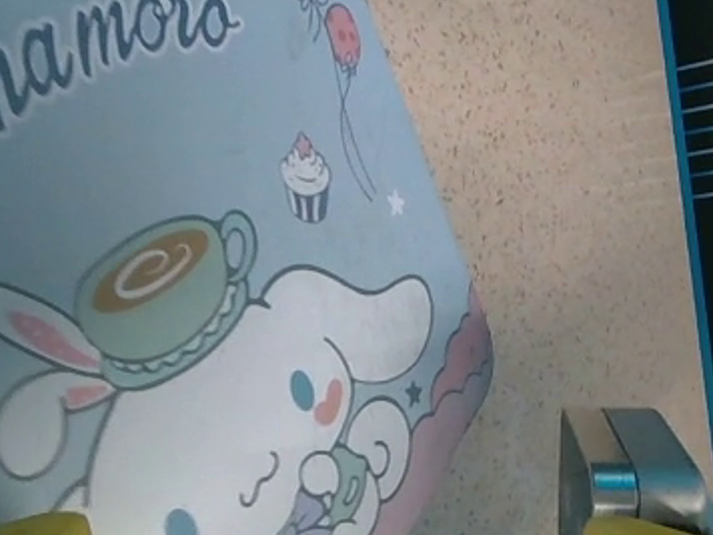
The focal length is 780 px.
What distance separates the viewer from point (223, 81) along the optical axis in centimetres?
13.1

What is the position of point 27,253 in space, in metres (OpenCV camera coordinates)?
(-0.043, -0.002, 0.101)

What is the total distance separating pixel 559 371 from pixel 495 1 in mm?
192

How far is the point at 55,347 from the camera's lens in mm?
103

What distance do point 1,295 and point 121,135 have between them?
30 millimetres

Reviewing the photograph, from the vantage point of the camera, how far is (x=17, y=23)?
0.10 meters

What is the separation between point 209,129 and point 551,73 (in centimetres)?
34.9

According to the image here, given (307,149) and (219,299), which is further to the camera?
(307,149)

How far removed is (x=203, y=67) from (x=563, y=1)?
385mm

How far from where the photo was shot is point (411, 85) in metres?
0.32

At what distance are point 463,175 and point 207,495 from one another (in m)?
0.25

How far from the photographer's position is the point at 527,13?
42.2cm

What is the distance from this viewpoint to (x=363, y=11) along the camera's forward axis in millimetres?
165

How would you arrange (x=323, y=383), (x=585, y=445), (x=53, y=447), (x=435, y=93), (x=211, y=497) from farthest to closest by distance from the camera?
(x=435, y=93), (x=585, y=445), (x=323, y=383), (x=211, y=497), (x=53, y=447)

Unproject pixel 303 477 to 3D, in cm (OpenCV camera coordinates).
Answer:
(-1.0, 3.8, 14.0)

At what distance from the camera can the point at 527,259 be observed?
39.3 centimetres

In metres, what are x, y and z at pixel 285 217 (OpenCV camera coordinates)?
(-0.013, -0.009, 0.141)

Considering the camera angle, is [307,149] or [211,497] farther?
[307,149]

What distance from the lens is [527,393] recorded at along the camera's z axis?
380 mm

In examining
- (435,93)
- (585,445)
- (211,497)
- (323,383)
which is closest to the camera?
(211,497)

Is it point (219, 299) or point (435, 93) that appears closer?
point (219, 299)

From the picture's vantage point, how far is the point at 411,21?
0.33 meters

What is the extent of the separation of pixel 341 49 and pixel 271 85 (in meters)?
0.02
